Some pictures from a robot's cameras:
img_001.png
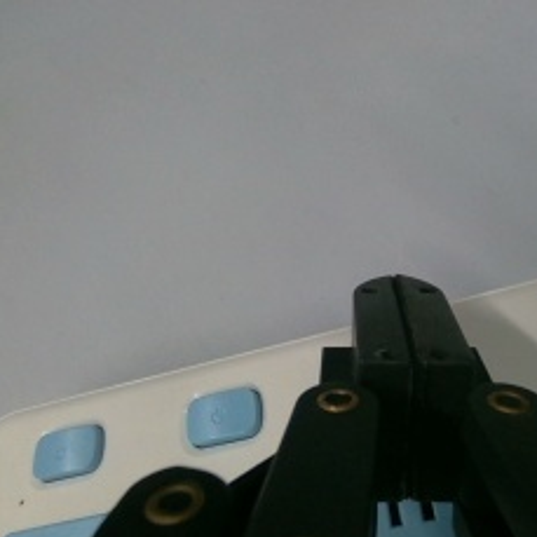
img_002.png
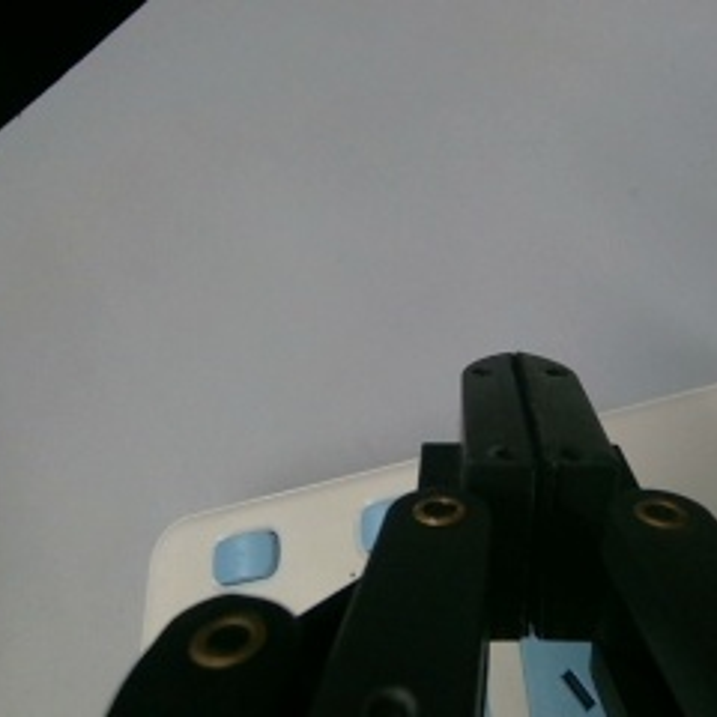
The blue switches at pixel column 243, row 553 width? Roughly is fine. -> roughly 1 cm
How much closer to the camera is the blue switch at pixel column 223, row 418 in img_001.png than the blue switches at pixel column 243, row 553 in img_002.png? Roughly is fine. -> 5 cm
